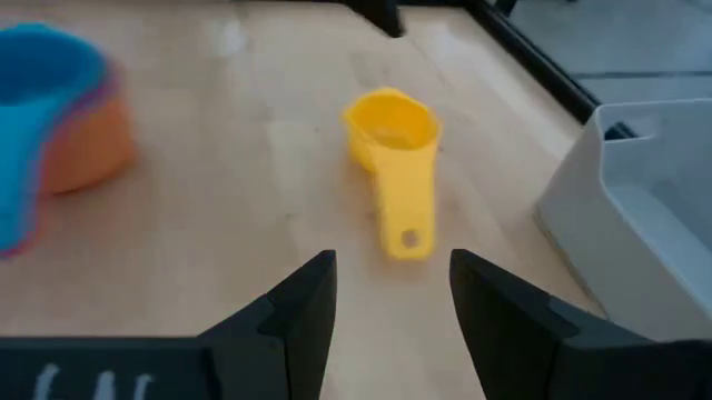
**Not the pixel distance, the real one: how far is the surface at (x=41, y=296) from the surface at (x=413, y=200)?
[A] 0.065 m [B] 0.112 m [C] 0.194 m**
[C]

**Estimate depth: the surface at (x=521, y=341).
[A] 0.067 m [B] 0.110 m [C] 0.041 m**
[A]

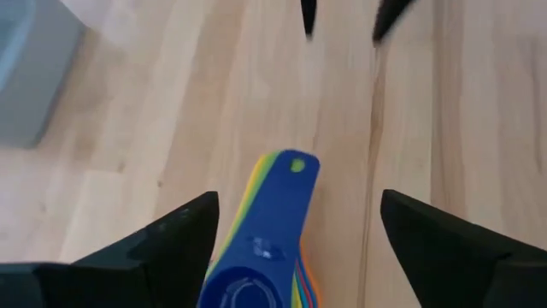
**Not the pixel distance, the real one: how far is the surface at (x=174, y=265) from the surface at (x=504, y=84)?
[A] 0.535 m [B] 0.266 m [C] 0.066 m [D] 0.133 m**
[B]

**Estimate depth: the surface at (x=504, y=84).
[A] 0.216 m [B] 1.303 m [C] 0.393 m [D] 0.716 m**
[A]

